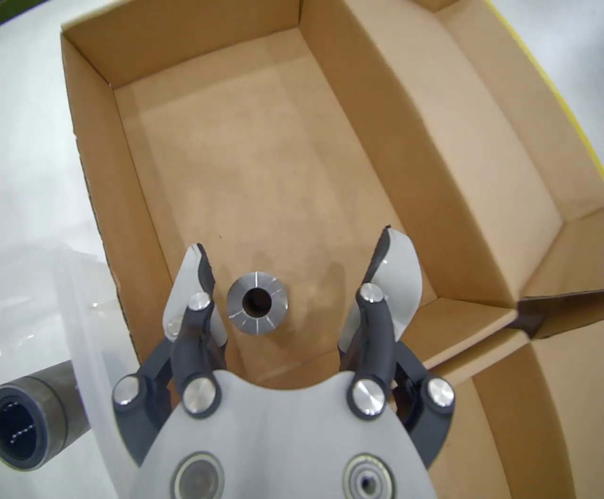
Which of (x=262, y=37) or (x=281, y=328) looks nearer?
(x=281, y=328)

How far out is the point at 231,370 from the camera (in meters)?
0.17

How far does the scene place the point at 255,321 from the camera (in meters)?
0.13

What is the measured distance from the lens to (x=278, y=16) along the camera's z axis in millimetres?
210

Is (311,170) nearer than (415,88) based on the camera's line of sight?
No

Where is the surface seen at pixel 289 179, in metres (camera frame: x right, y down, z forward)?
(-0.004, -0.051, 0.199)

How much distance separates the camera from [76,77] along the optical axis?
0.15 metres

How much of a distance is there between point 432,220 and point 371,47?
0.432ft

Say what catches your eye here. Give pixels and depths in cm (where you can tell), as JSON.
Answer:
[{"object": "silver slotted metal collet", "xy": [256, 304], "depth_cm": 14.3}, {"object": "dark cylindrical bearing", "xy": [32, 415]}]

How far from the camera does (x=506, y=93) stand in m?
0.23

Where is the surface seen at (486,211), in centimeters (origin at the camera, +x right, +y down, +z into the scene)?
(12.1, -1.6, 13.4)

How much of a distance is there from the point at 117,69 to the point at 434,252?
0.32 metres

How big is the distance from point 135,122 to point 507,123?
38.6cm

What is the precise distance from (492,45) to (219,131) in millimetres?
332

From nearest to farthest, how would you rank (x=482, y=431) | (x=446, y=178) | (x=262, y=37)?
1. (x=446, y=178)
2. (x=482, y=431)
3. (x=262, y=37)

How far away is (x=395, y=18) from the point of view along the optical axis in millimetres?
185

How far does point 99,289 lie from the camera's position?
0.11m

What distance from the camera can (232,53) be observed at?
0.720 feet
